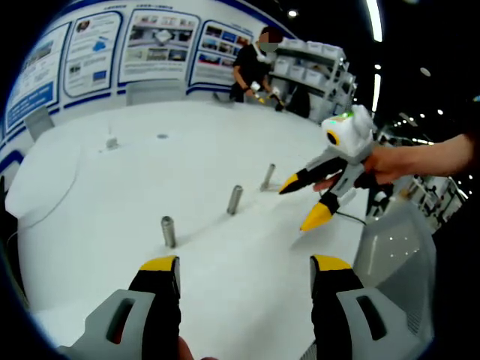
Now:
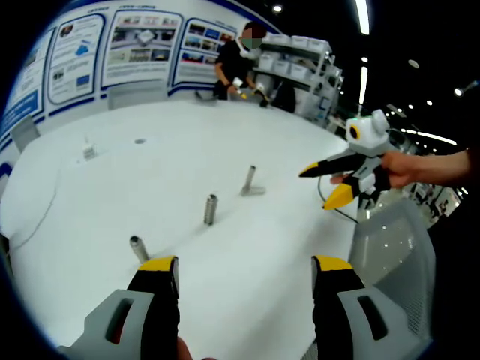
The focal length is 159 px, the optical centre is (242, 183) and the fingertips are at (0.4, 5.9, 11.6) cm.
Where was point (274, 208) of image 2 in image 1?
[290, 204]
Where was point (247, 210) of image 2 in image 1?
[266, 204]
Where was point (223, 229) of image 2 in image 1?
[243, 220]
